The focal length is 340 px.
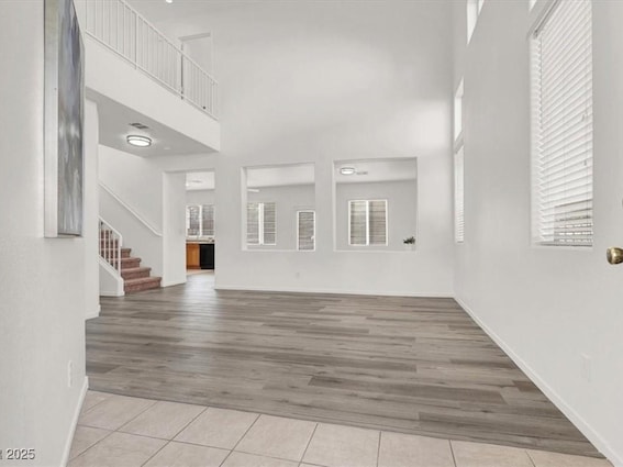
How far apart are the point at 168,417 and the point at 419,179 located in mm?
4771

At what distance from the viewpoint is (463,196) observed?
14.6ft

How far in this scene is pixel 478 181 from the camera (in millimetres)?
3465

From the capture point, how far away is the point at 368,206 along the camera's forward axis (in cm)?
1035

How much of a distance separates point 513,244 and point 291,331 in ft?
7.25

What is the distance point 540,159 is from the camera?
7.14 feet

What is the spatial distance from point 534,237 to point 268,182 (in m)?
8.85

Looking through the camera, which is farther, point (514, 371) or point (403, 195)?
point (403, 195)

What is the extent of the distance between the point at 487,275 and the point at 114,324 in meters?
4.04

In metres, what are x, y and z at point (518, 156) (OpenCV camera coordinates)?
(1.51, -0.56, 2.42)

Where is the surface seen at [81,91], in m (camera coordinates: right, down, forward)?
(-1.23, -0.76, 1.87)

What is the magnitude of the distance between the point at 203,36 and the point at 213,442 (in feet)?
23.2

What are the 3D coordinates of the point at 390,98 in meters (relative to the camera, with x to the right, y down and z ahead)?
(1.32, -2.25, 5.59)

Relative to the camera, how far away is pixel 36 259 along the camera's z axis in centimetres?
119

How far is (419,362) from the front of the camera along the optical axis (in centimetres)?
259

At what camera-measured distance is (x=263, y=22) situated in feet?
20.4

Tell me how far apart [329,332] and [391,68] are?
4.48 metres

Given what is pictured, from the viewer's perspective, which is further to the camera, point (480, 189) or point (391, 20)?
point (391, 20)

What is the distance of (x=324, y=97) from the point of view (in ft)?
19.4

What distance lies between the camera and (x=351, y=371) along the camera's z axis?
2428 millimetres

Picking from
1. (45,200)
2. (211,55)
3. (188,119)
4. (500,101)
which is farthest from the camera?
(211,55)

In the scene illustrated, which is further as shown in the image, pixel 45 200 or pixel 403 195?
pixel 403 195

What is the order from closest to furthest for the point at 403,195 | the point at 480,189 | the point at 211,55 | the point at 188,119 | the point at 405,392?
the point at 405,392 → the point at 480,189 → the point at 188,119 → the point at 211,55 → the point at 403,195
